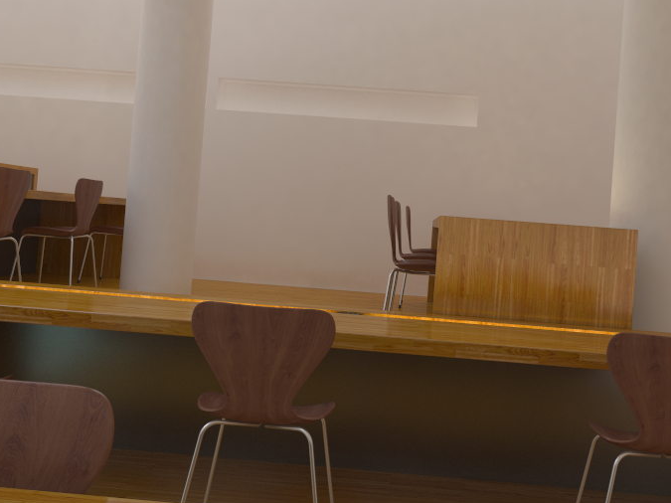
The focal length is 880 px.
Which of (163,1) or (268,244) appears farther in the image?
(268,244)

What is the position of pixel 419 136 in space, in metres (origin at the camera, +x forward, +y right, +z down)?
(7.01, 0.68, -0.92)

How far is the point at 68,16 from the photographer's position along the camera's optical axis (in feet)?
23.8

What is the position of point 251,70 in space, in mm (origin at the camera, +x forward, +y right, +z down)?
(7127, -676, -1471)

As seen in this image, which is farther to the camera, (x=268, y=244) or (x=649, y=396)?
(x=268, y=244)

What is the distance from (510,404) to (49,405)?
2.40 m

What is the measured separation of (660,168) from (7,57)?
18.4 ft

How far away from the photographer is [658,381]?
7.61 feet

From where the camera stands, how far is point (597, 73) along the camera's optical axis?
6.85 metres

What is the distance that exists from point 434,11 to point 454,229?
13.3 feet

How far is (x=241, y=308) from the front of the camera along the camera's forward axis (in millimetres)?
2377

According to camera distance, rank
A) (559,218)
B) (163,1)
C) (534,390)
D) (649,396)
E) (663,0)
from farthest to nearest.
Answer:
(559,218), (163,1), (663,0), (534,390), (649,396)

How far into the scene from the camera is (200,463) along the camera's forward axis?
11.0 ft

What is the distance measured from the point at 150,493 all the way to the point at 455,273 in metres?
1.34

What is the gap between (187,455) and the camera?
11.3ft

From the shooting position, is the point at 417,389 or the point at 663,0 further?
the point at 663,0

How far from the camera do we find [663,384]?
232cm

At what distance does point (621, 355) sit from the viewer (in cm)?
233

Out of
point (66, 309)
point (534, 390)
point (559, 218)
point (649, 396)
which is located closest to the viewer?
point (649, 396)

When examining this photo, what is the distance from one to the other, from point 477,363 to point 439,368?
0.14 metres

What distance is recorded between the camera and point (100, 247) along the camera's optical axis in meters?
6.75

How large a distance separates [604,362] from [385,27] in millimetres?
4935

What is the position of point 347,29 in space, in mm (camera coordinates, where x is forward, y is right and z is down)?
(7041, 96, -1793)
